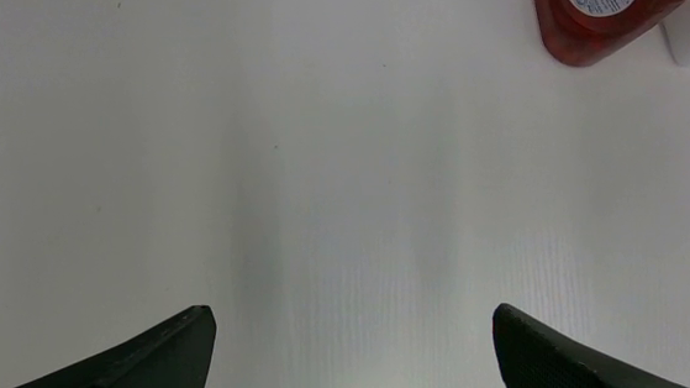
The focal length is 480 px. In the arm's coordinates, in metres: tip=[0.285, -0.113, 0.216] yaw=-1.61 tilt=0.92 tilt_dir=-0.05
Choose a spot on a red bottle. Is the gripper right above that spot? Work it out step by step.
Red bottle: at (595, 4)
Going straight down, the gripper lands at: (349, 296)
Gap right in the image ≈ 0.149 m
Gap up in the image ≈ 0.175 m
Image right, in the arm's axes = (cos(yaw), sin(yaw)) = (cos(-1.61), sin(-1.61)) = (-0.039, -0.999)
Image up, in the arm's axes = (-sin(yaw), cos(yaw)) = (0.999, -0.039)
Move = gap right · image right + gap up · image up = 0.149 · (-0.039, -0.999) + 0.175 · (0.999, -0.039) = (0.169, -0.156) m
New position = tip + move = (0.285, -0.113) + (0.169, -0.156) = (0.454, -0.269) m
Length of the move = √(0.169² + (-0.156)²) = 0.230 m
Lined up (within 0.02 m)? 0.230 ≥ 0.02, so no
